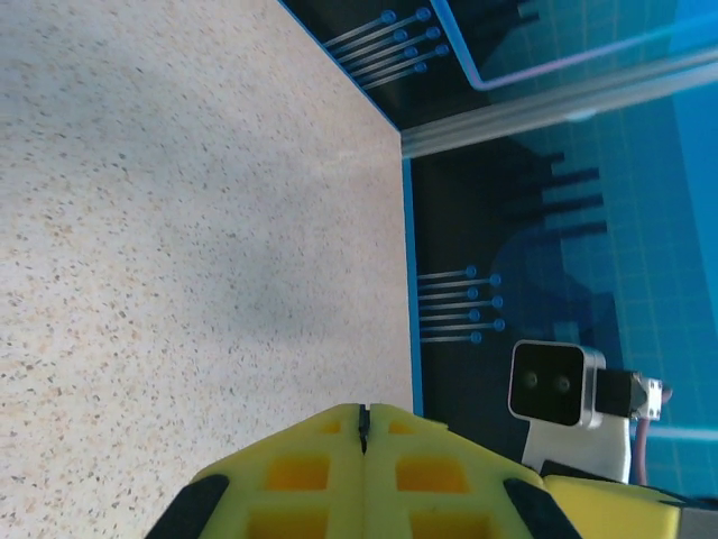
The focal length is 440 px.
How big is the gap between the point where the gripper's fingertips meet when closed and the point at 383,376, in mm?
518

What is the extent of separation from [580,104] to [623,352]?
0.385 m

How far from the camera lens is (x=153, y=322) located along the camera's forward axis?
0.297m

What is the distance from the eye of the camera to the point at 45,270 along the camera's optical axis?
24.1 cm

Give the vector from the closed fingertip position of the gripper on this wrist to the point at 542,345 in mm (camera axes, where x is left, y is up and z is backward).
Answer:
(-97, -7, -141)

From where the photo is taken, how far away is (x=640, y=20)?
1.847 ft

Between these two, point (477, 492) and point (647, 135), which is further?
point (647, 135)

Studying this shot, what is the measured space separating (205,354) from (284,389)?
102mm

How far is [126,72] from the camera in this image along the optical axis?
301 millimetres

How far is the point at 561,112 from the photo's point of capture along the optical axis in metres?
0.701

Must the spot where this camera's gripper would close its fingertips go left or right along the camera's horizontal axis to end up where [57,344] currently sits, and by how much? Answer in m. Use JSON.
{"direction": "left", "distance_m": 0.170}

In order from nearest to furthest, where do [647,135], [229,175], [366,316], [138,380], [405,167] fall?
[138,380]
[229,175]
[366,316]
[647,135]
[405,167]

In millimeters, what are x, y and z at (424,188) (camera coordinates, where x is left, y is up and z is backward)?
(-122, 150, -814)

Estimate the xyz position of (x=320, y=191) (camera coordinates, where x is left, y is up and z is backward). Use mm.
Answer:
(45, 91, -513)

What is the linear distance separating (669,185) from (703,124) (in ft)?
0.319

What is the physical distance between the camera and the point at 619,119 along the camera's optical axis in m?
0.671

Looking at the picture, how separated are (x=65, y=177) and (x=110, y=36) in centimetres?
11.0

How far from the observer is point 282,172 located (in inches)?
17.69

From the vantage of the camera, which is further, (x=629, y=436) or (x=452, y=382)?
(x=452, y=382)

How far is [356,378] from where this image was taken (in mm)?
531

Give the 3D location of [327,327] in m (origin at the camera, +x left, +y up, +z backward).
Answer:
(0.036, -0.065, -0.489)

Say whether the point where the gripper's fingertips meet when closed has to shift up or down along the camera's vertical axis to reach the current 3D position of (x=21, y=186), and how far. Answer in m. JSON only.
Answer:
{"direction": "up", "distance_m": 0.079}

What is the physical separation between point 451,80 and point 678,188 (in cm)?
36.4

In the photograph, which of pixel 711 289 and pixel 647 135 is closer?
pixel 711 289

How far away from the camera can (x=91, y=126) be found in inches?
10.80

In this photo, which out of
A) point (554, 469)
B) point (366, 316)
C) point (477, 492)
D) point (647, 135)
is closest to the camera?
point (477, 492)

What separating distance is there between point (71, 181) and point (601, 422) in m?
0.325
